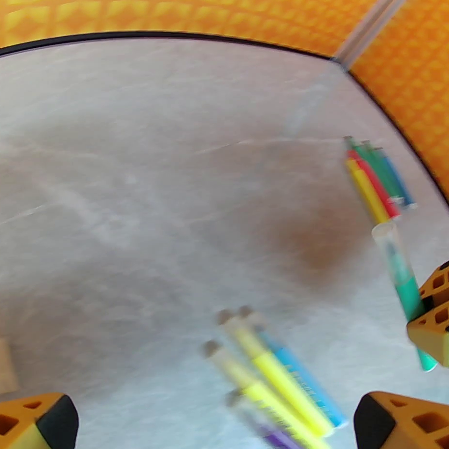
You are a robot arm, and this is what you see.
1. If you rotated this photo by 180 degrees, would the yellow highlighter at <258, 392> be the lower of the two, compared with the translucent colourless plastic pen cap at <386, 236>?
no
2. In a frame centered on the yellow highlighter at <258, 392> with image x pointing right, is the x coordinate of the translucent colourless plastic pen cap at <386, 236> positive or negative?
positive
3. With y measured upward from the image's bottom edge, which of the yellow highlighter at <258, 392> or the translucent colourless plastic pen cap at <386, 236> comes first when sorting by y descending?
the translucent colourless plastic pen cap
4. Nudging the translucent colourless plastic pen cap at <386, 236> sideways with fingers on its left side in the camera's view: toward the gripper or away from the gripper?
away from the gripper
